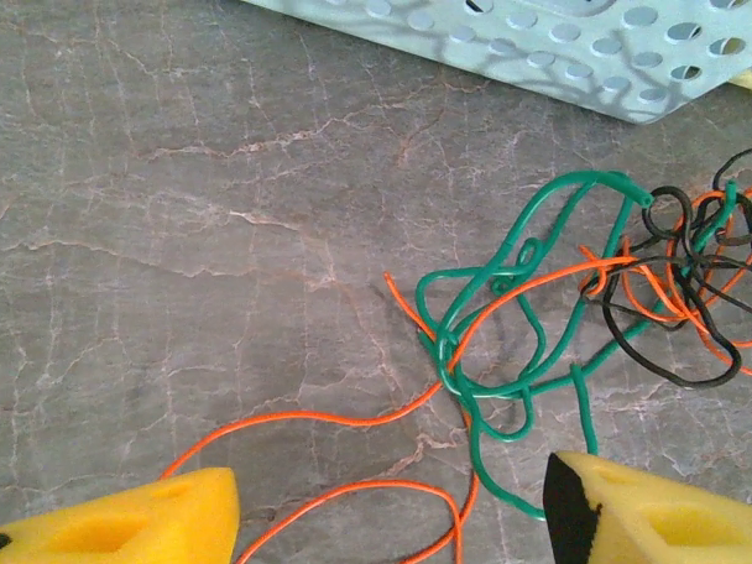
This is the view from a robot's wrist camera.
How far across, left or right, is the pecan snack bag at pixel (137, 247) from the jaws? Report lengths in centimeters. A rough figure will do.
The camera can't see the pecan snack bag from here.
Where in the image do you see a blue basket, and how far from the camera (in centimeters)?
(588, 50), 16 cm
